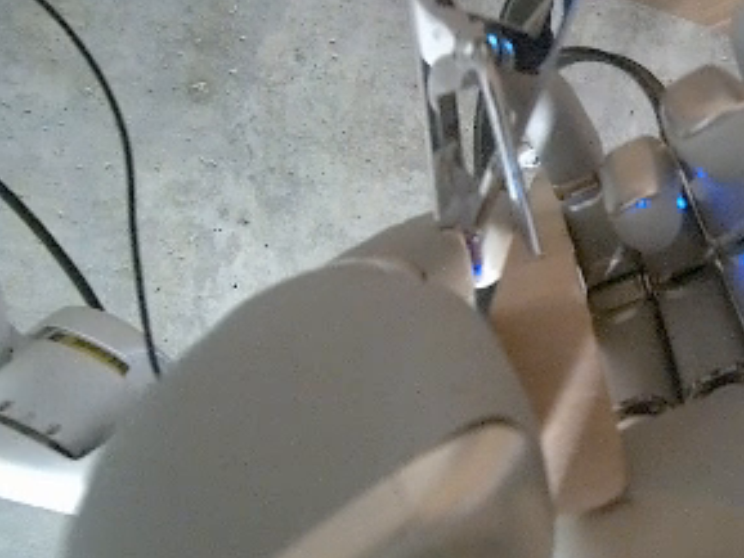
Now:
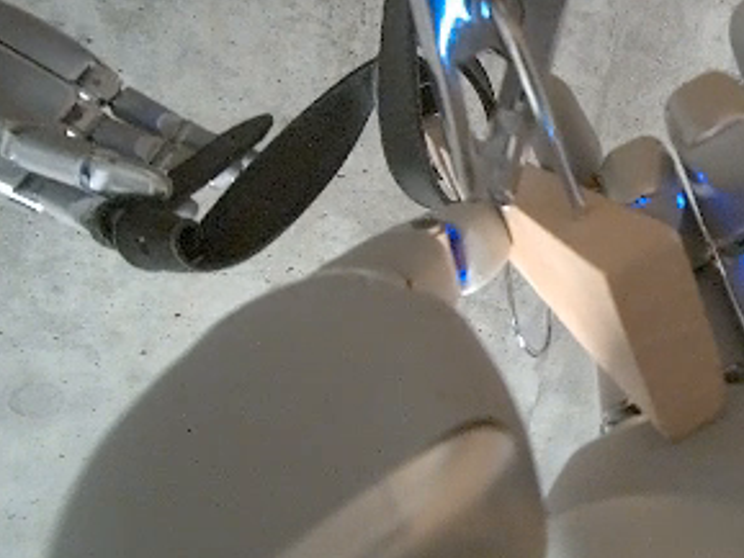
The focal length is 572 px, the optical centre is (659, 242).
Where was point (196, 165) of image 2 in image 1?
moved
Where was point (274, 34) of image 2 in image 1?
[392, 206]
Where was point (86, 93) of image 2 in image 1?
moved
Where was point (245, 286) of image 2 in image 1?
hidden
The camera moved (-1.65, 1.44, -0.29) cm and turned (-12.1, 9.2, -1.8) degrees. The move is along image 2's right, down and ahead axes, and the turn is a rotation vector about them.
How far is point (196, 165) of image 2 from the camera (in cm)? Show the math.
In image 1: it moved, so can't triangulate
Depth: about 32.1 cm
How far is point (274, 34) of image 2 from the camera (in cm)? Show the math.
In image 1: (392, 206)
Lens distortion: small, but non-square pixels can throw off triangulation
Depth: about 71.2 cm
